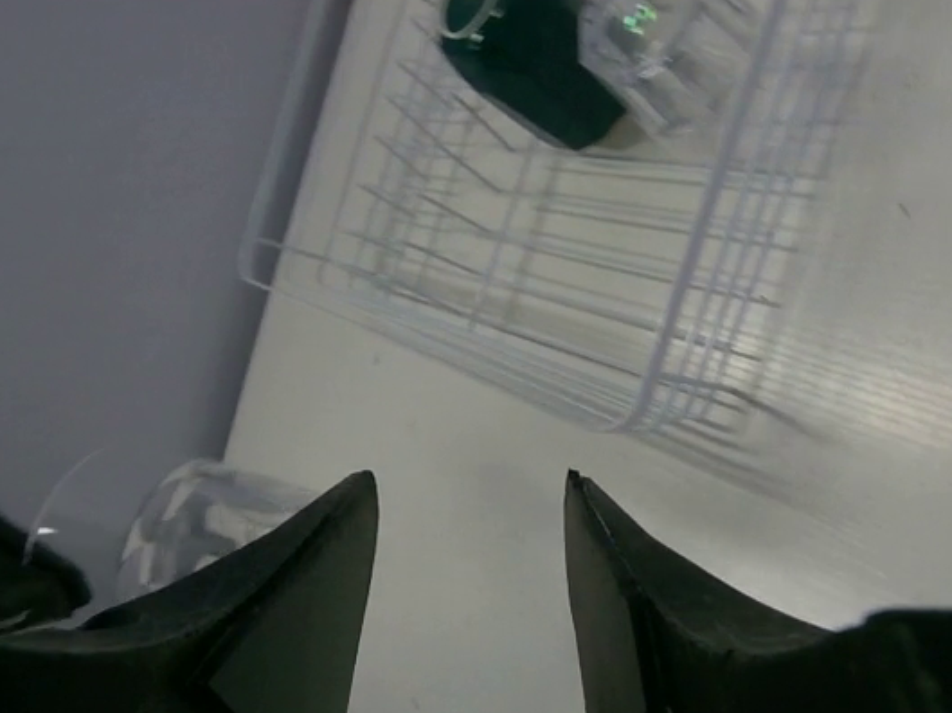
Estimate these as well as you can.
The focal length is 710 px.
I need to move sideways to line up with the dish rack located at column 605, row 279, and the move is 7.6 centimeters right.
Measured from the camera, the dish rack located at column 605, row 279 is 46.3 centimeters away.
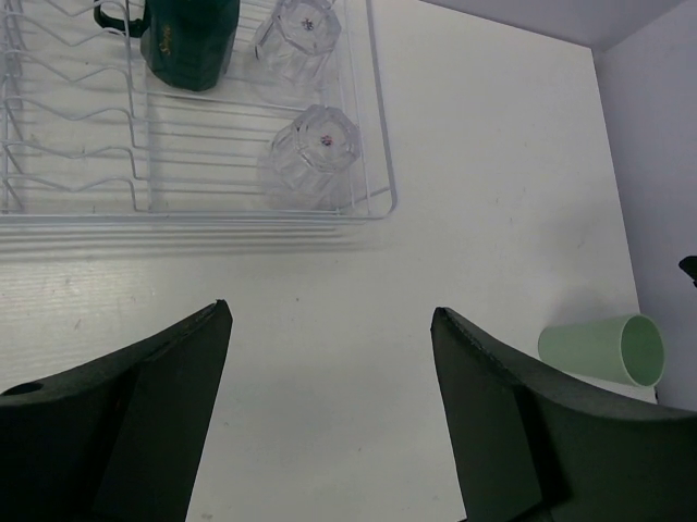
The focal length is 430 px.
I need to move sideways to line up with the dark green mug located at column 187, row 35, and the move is 13.1 centimeters left.
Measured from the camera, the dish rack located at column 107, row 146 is 40.7 centimeters away.
